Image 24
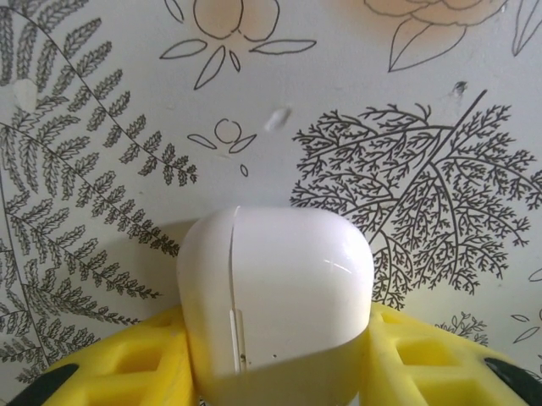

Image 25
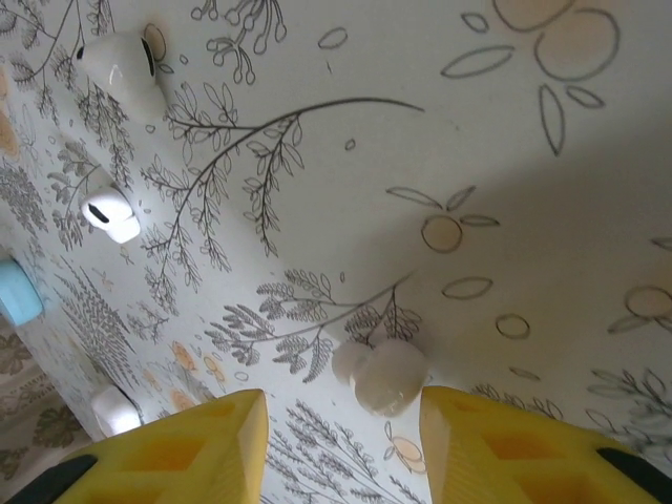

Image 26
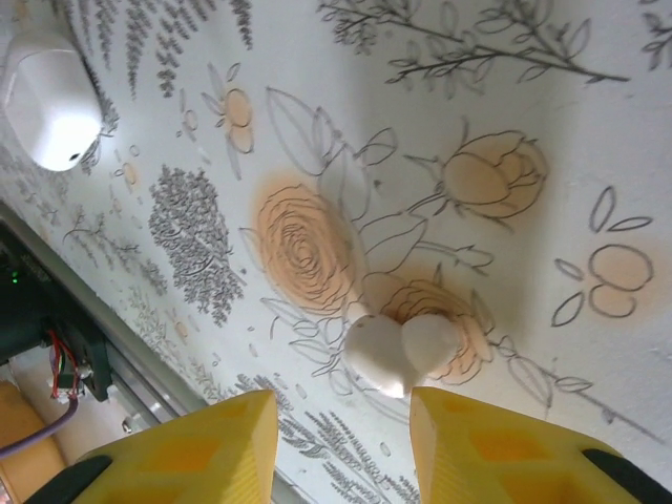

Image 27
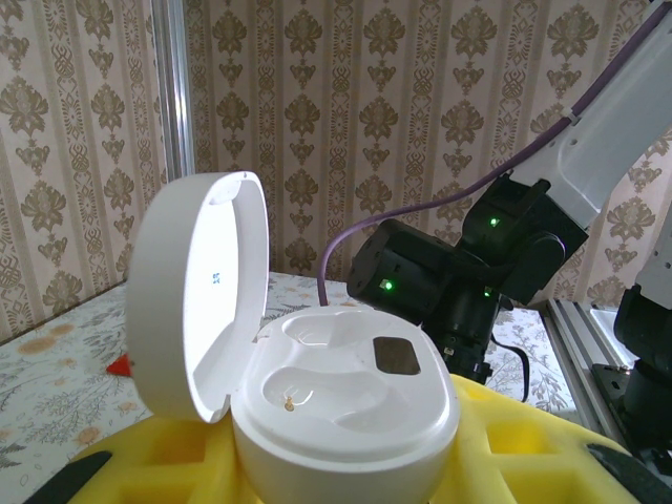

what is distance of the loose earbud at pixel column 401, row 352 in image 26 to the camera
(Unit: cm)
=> 9.5
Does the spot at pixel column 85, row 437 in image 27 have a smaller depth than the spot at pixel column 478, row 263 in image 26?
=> no
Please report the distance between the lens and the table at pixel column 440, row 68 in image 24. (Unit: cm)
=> 6.8
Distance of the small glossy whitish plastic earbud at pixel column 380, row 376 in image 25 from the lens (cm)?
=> 9.5
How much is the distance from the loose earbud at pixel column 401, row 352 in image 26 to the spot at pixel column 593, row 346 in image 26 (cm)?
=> 3.9
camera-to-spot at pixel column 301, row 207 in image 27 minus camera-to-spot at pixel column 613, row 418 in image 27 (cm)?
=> 36.0
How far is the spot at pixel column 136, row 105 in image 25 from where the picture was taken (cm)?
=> 10.9
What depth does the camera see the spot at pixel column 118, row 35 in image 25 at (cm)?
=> 10.1
